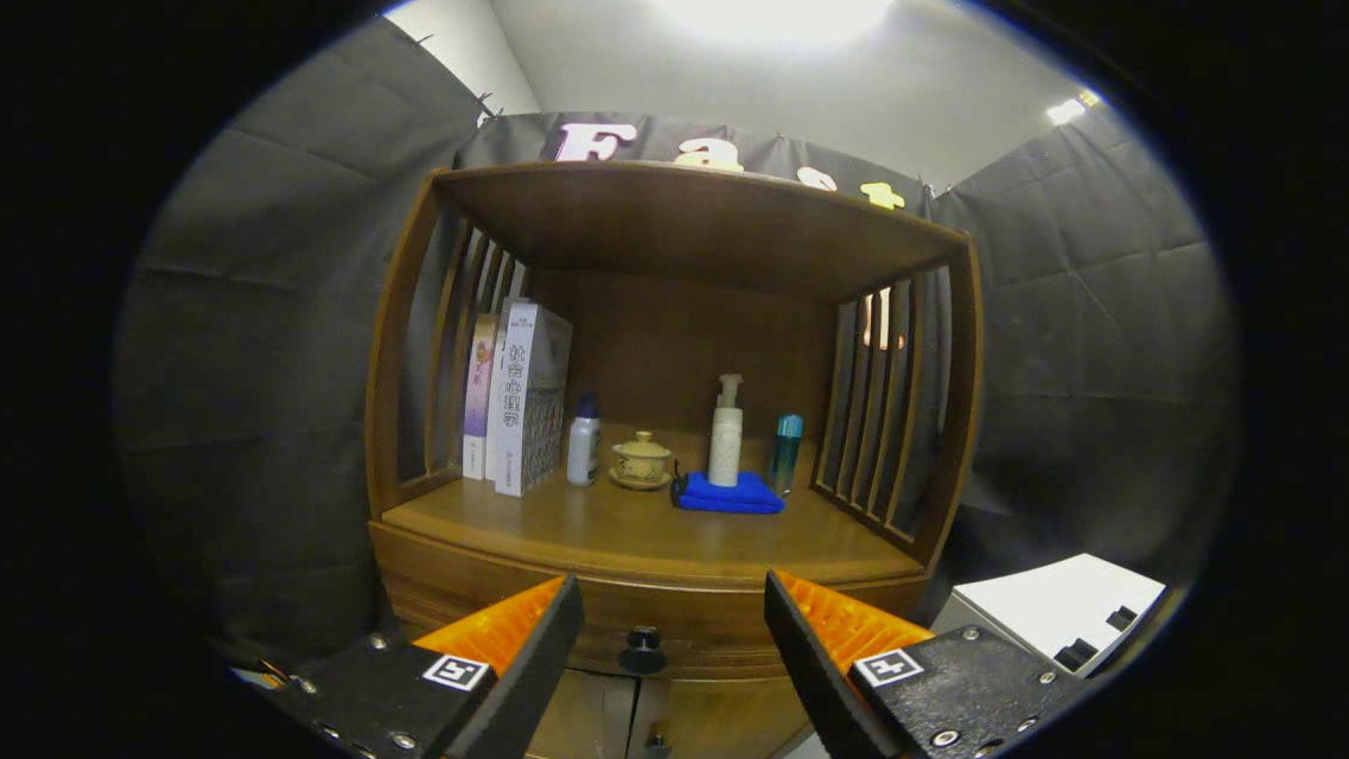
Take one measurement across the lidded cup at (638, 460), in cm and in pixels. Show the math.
Actual span ~ 8.1 cm
Edge pixels: (614, 458), (674, 463)
Span in the image = sqrt((674 - 614)**2 + (463 - 458)**2) = 60 px
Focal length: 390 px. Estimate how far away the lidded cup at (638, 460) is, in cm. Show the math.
Depth = focal length * actual span / span in the image = 390 * 8.1 / 60 = 52.6 cm
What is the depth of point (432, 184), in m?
0.254
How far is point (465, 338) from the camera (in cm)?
41.8
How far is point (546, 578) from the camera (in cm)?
27.7
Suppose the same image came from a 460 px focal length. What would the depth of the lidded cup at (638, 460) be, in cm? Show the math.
Depth = focal length * actual span / span in the image = 460 * 8.1 / 60 = 62.1 cm
